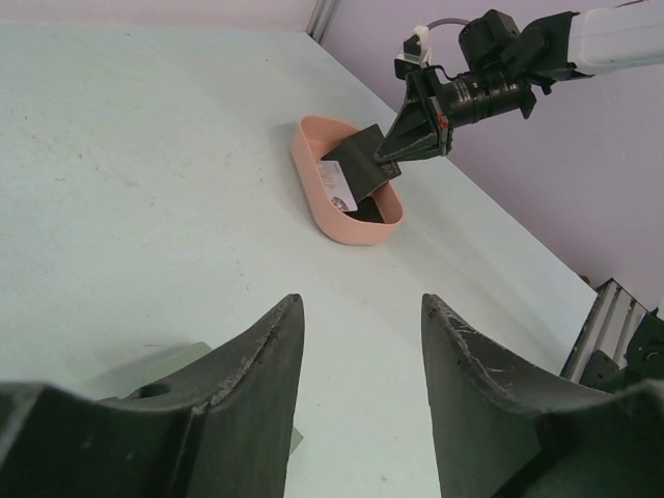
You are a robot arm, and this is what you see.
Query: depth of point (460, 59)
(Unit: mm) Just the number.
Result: 746
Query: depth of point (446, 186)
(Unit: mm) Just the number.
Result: 693
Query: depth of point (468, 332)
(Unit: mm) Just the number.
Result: 104
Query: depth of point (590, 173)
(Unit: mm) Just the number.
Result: 680
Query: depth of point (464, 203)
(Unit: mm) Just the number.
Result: 680
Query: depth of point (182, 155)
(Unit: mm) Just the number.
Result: 496
